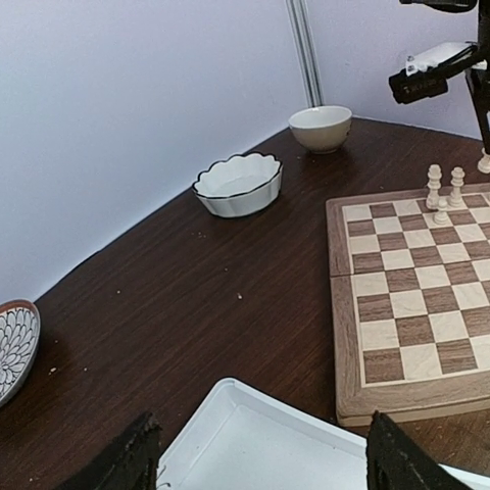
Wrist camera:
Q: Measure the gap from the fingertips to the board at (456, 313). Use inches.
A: It's 9.4 inches.
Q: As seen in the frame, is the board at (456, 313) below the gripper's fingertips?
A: No.
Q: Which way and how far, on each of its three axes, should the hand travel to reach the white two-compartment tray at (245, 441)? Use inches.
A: The move is 0.6 inches left, 5.9 inches down and 4.0 inches forward.
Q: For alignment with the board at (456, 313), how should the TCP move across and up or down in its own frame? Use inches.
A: To line the gripper up with the board at (456, 313) in its own frame, it should move 6.6 inches right and 2.6 inches down.
